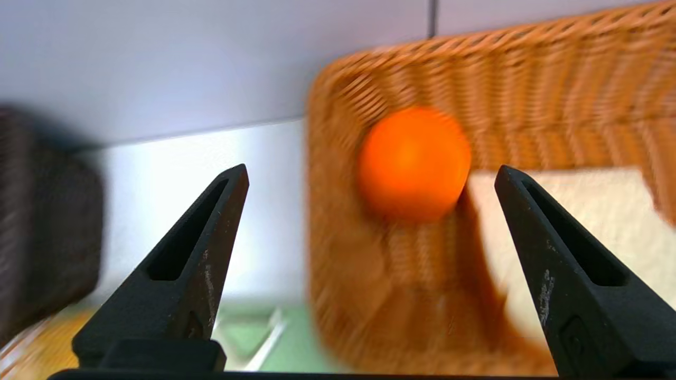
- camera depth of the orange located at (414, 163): 20.7 cm
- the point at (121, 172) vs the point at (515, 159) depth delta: 9.9 cm
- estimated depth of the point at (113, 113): 31.8 cm
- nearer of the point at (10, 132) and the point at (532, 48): the point at (532, 48)
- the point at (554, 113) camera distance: 25.7 cm
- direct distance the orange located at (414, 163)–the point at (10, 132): 30.5 cm
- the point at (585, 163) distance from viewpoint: 25.4 cm
